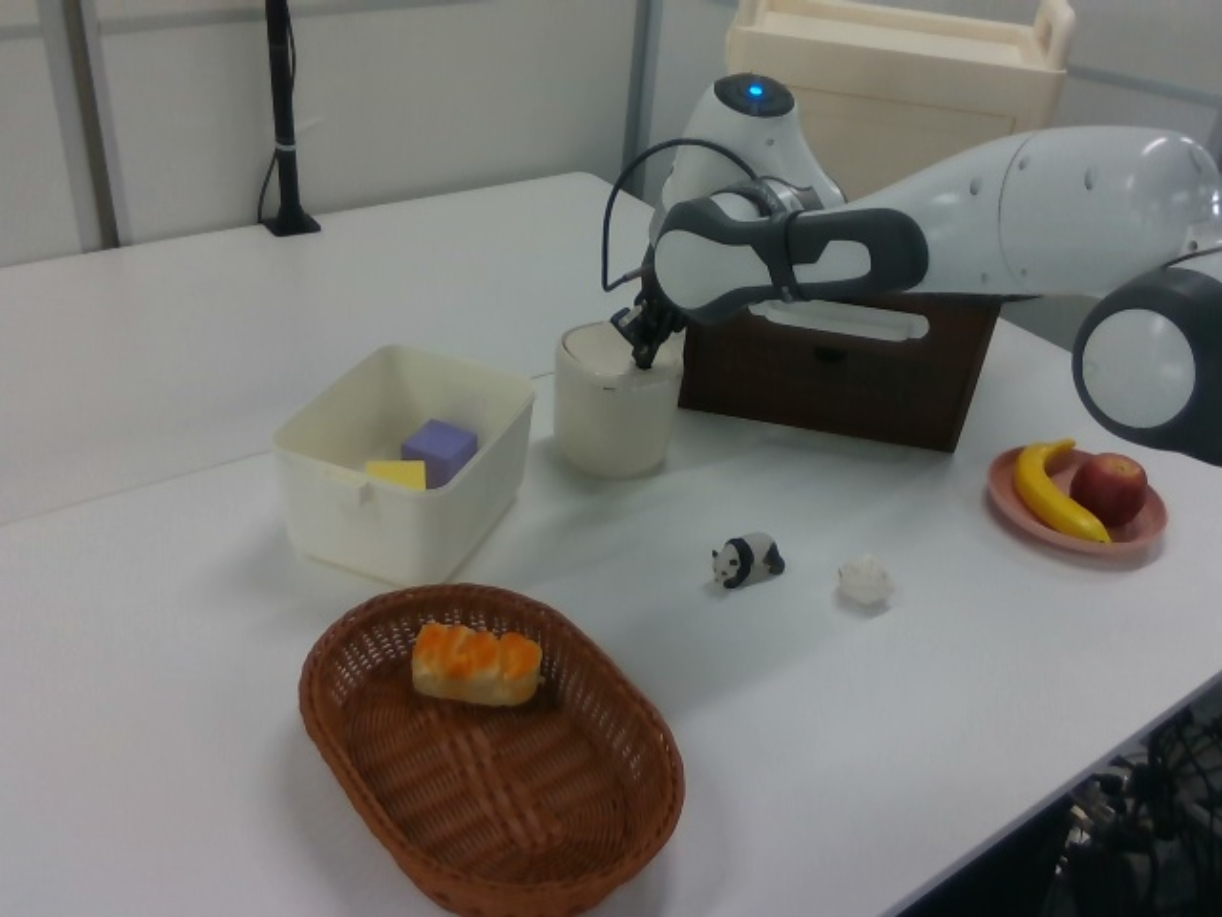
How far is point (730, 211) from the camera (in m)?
0.924
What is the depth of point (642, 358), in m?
1.240
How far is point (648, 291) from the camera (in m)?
1.137
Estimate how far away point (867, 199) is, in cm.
82.5
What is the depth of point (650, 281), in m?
1.128
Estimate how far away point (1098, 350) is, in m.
0.661
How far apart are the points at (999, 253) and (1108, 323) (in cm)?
12.9
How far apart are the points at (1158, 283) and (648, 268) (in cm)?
55.5
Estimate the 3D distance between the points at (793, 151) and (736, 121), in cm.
5.4
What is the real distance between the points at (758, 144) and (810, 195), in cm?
6.0
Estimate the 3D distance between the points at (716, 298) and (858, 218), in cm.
15.0
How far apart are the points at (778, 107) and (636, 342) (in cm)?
30.4
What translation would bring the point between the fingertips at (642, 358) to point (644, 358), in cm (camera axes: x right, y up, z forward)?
0.2, -0.1, -1.6
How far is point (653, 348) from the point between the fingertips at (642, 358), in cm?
3.4
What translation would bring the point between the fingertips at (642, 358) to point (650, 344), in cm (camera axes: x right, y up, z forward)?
0.7, 1.0, -4.7
